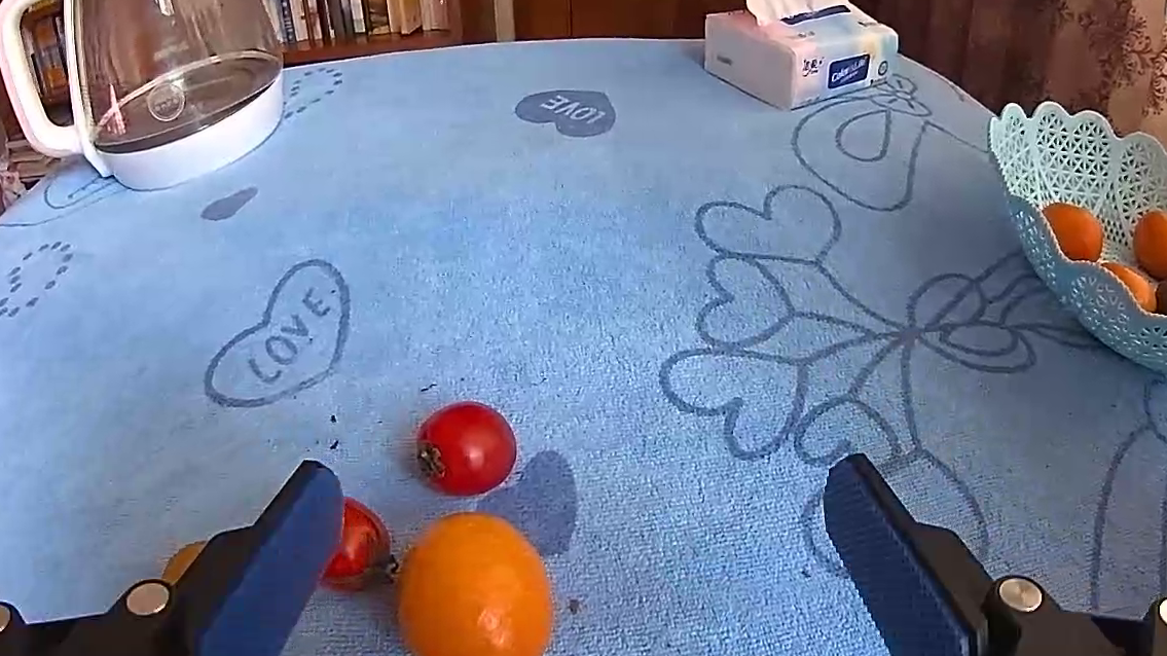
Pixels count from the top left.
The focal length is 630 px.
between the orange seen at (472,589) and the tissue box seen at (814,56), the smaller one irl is the orange.
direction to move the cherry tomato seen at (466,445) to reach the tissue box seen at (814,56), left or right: right
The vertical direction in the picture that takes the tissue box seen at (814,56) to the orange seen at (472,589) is down.
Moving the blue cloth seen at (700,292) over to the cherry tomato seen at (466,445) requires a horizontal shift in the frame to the left.
